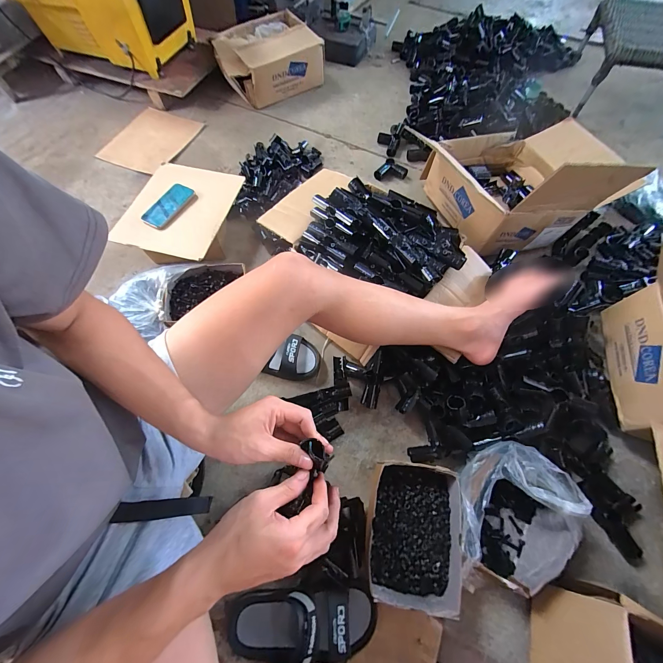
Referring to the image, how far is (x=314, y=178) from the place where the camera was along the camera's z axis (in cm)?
79.7

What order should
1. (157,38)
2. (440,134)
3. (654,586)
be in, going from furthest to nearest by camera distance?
(157,38), (440,134), (654,586)

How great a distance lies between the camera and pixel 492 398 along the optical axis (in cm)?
59.0

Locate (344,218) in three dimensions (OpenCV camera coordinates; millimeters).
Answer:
(29, -253, 648)

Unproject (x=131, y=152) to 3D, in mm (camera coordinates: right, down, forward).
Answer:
(-713, -636, 1035)

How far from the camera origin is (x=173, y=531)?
40.9 cm

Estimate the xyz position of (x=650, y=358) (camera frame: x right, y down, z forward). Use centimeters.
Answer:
(66.0, 5.6, 60.0)

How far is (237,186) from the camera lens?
0.817 metres

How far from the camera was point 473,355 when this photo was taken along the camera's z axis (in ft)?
1.906

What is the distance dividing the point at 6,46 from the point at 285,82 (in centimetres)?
115.2

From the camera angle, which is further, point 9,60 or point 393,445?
point 9,60

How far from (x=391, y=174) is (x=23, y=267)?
3.127 feet

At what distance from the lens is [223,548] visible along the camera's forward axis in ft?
0.894

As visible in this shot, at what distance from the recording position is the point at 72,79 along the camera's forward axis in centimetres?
120.7

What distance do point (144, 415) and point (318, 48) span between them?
1.368 m

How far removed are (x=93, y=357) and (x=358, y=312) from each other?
378mm

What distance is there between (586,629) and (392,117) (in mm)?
1381

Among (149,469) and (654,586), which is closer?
(149,469)

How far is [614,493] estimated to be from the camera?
59.1 centimetres

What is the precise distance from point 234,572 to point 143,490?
7.90 inches

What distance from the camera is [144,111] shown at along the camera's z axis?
1.124 metres

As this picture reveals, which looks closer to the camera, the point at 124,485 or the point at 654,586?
the point at 124,485

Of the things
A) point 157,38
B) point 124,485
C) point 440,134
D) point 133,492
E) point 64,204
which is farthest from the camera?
point 157,38
